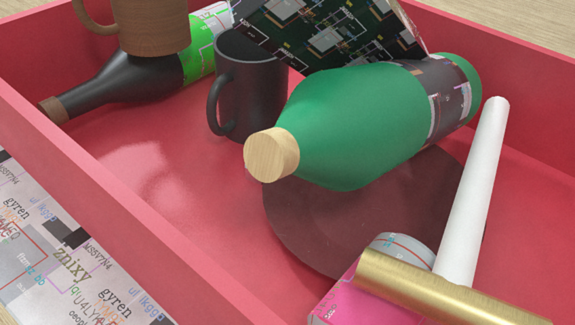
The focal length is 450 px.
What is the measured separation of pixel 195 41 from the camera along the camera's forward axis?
0.535 metres

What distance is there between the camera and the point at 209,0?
0.629m

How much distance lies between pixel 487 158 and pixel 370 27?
0.485ft

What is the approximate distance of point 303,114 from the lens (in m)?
0.278

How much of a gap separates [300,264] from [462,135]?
0.264m

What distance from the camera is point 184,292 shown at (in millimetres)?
293

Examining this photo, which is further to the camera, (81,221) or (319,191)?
(319,191)

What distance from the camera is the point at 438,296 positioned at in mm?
262

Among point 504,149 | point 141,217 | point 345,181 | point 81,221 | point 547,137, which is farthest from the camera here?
point 504,149

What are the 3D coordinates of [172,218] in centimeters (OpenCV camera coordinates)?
(-10.8, 5.3, 42.5)

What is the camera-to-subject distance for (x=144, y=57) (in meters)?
0.498

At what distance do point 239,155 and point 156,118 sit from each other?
0.118 metres

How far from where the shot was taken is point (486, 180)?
35.5cm

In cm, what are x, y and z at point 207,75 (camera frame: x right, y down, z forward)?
(-10.6, -11.6, 59.8)

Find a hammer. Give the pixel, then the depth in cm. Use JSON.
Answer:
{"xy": [457, 248], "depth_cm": 29.2}

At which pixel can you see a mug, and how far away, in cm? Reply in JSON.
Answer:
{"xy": [245, 87], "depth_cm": 44.8}

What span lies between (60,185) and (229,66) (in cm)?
18.6

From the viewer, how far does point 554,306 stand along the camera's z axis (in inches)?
14.73

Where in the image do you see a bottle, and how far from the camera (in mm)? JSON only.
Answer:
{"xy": [365, 120], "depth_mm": 286}

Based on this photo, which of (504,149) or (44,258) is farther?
(504,149)
